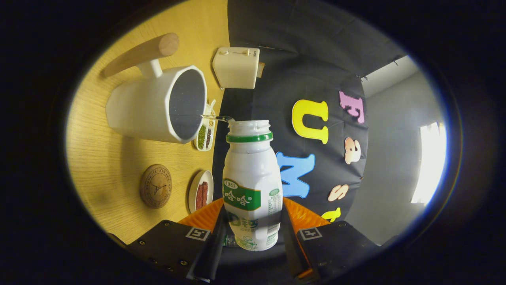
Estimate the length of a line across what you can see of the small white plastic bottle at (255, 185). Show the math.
Actual size: about 4.7 cm
Edges: (222, 185), (281, 185)
Size in pixels = 281 - 222 = 59 px
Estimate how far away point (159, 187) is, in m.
0.162
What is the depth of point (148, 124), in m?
0.071
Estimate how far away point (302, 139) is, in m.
0.615
